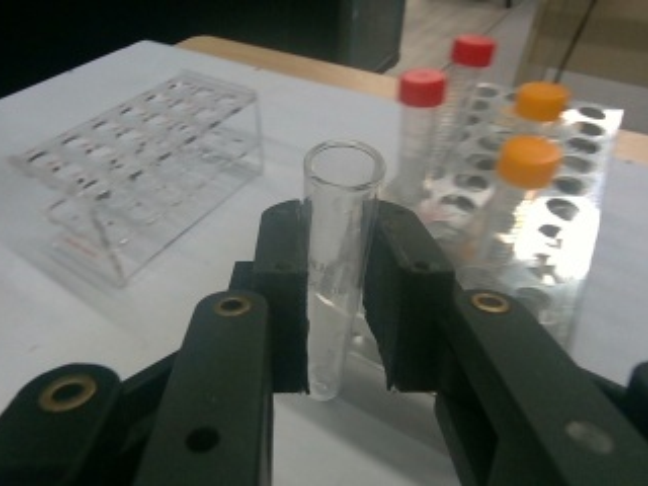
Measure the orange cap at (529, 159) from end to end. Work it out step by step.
Real size ≈ 1.9 cm
Endpoints: (520, 187), (536, 139)
Size in the image = √((536 - 520)² + (187 - 139)²) = 51 px
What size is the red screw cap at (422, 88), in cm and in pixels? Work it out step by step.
Real size ≈ 1.9 cm
Endpoints: (399, 88), (444, 88)
Size in the image = 444 - 399 = 45 px
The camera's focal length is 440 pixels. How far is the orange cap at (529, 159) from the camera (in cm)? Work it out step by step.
Distance = focal length · real size / size in the image = 440 · 1.9 / 51 = 16.4 cm
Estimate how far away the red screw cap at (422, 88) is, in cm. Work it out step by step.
Distance = focal length · real size / size in the image = 440 · 1.9 / 45 = 18.6 cm
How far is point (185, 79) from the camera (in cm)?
35.2
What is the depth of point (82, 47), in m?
1.009
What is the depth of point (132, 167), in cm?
26.7
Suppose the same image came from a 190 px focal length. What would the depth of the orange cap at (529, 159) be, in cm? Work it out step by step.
Distance = focal length · real size / size in the image = 190 · 1.9 / 51 = 7.1 cm
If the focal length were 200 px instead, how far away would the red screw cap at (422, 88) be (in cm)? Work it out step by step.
Distance = focal length · real size / size in the image = 200 · 1.9 / 45 = 8.4 cm
